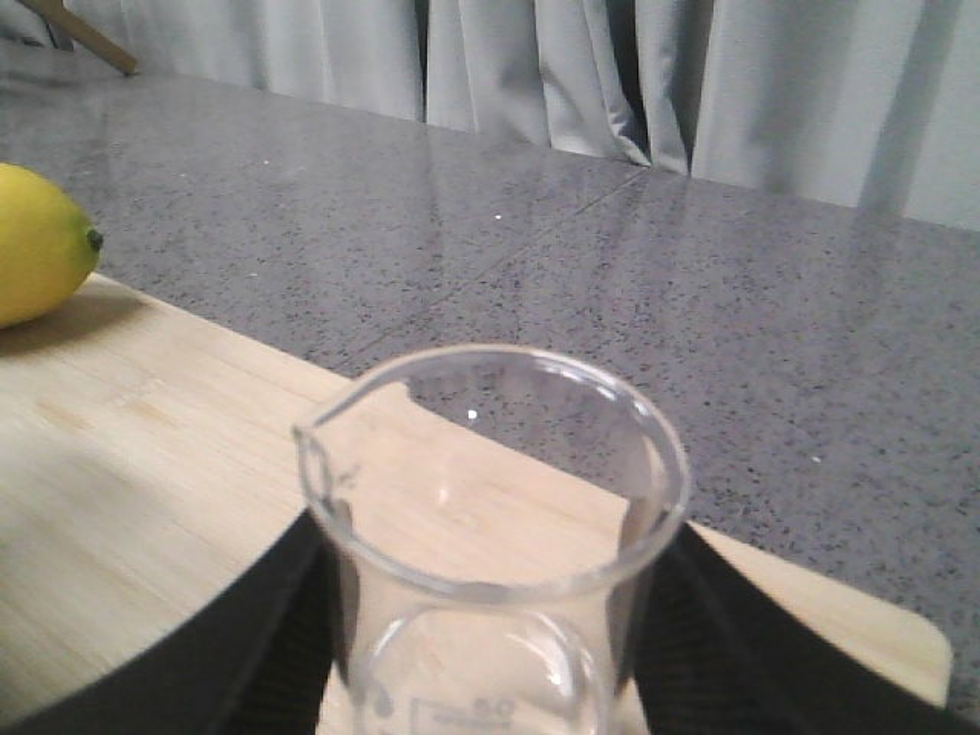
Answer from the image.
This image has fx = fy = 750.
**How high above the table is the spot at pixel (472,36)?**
0.074 m

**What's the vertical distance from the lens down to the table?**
0.164 m

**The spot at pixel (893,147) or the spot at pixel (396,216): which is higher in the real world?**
the spot at pixel (893,147)

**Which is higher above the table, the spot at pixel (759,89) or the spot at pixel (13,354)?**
the spot at pixel (759,89)

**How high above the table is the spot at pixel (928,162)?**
0.027 m

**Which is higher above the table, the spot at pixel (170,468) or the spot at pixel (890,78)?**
the spot at pixel (890,78)

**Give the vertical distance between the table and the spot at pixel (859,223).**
0.000 m

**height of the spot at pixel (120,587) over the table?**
0.020 m

